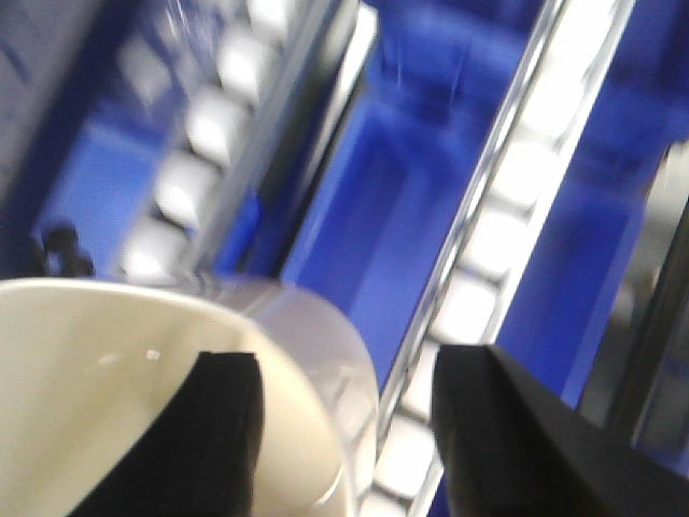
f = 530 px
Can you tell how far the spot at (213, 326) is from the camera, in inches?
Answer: approx. 7.5 inches
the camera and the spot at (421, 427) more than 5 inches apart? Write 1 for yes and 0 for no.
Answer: 1
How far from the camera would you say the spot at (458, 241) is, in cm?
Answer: approx. 25.8 centimeters
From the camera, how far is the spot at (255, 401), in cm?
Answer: approx. 10.5 centimeters
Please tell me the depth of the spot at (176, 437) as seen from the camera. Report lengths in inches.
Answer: approx. 3.4 inches
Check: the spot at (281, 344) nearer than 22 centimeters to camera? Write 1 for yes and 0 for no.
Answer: 1
